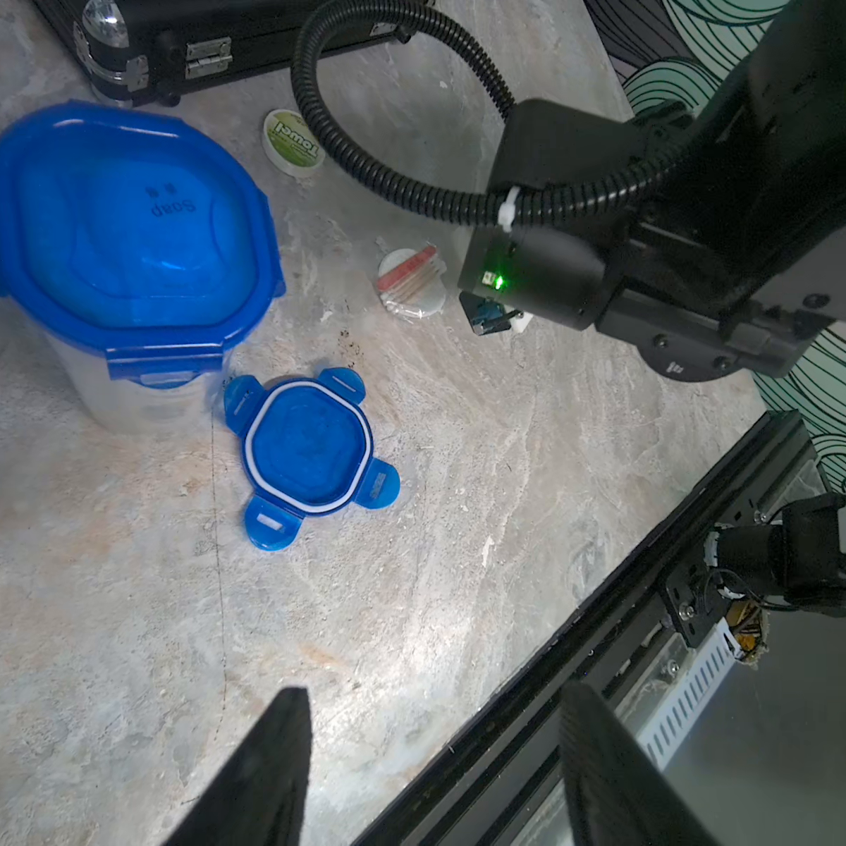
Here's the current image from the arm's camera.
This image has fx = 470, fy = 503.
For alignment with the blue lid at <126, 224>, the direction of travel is left.
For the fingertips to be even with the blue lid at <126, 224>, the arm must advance 10.4 centimetres.
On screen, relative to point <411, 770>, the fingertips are higher.
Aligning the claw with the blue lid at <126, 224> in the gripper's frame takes 9.9 centimetres to the left and 7.5 centimetres up.
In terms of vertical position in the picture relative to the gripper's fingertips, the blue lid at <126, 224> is further up.
